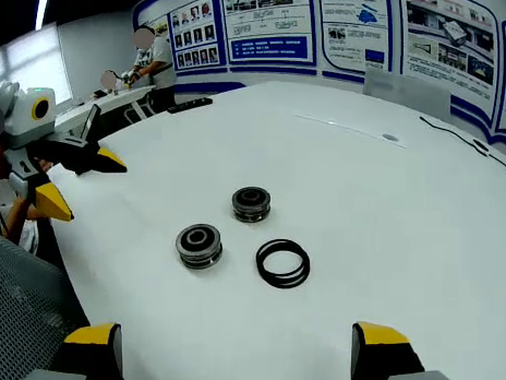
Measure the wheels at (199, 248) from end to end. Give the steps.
True size: about 4.2 cm
Endpoints: (199, 224), (199, 269)
Size in pixels = 269 - 224 = 45 px
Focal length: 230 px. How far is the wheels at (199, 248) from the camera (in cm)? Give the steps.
Depth = focal length * true size / size in pixels = 230 * 4.2 / 45 = 21.5 cm
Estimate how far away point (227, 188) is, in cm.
29.8
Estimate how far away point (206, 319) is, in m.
0.164
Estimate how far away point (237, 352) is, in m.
0.142
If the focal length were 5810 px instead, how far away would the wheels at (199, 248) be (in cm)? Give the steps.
Depth = focal length * true size / size in pixels = 5810 * 4.2 / 45 = 542.3 cm
